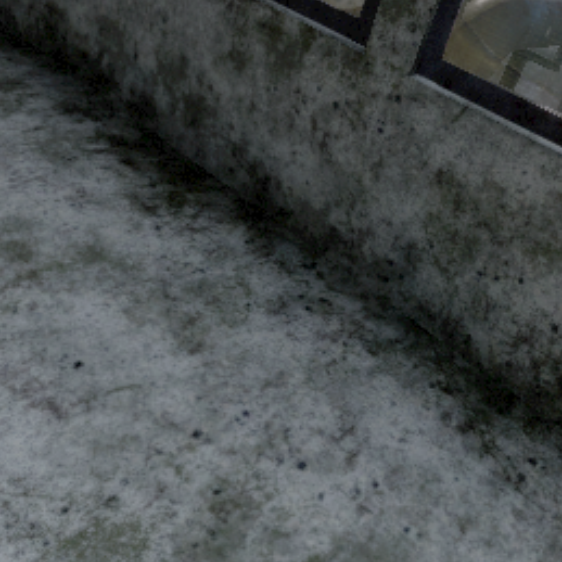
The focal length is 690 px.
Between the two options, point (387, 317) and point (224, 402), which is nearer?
point (224, 402)

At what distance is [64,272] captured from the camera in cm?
227

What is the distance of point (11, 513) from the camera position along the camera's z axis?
5.26 ft

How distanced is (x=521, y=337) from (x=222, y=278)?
1020mm

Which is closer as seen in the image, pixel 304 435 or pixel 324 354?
pixel 304 435

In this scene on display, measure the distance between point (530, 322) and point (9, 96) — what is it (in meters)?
2.45

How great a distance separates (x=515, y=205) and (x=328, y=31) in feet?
3.09

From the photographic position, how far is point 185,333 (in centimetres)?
219

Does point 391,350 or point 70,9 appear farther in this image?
point 70,9

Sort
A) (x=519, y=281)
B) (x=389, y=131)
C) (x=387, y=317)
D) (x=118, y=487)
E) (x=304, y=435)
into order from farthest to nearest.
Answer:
(x=387, y=317) → (x=389, y=131) → (x=519, y=281) → (x=304, y=435) → (x=118, y=487)

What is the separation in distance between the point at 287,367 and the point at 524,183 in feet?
3.02

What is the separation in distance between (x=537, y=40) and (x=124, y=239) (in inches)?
200

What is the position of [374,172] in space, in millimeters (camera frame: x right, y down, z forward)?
(339, -401, 2456)

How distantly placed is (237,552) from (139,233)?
1254 millimetres

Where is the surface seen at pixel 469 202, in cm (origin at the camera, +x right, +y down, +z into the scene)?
(62, -27, 224)

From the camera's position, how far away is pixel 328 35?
2.41 meters

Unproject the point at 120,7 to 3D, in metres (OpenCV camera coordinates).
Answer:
(-0.75, -1.29, 3.14)

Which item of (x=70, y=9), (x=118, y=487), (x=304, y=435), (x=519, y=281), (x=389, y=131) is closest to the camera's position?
(x=118, y=487)

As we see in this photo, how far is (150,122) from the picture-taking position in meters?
3.23

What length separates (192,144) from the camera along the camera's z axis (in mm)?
3077

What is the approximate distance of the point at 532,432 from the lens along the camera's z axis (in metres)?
2.22

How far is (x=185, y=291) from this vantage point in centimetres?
235

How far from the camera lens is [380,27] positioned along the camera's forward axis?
225 cm
